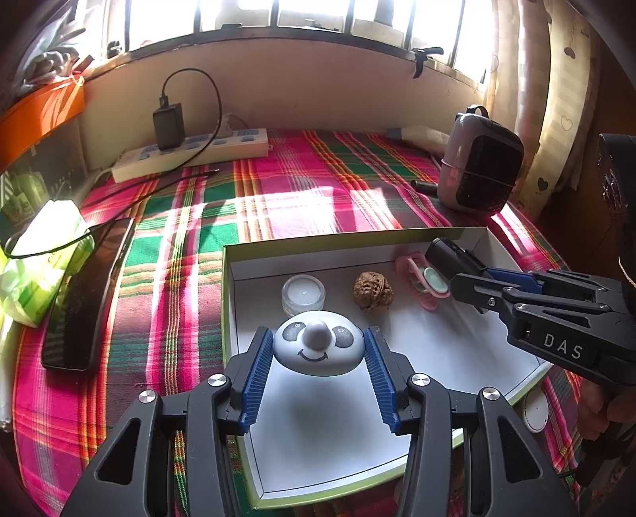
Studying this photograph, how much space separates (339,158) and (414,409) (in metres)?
0.35

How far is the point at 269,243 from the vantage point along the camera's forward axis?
6.09 inches

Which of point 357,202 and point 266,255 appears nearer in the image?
point 266,255

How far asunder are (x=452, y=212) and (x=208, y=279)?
28.9cm

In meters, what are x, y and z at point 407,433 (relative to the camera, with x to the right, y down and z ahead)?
(0.029, 0.053, 0.063)

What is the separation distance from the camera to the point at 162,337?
0.446 ft

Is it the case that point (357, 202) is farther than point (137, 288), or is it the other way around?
point (357, 202)

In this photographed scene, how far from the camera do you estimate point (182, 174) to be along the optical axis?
27.9 centimetres

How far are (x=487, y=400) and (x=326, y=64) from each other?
509 millimetres

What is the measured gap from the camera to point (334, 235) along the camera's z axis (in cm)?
16.4

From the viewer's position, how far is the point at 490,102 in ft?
1.12

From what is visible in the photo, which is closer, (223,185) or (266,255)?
(266,255)

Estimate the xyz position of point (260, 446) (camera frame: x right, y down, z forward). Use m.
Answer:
(-0.030, 0.092, 0.101)

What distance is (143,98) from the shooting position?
269 millimetres

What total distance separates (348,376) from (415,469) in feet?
0.31

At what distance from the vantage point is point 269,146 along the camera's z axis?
0.35m

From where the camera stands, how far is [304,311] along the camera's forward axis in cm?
14.5
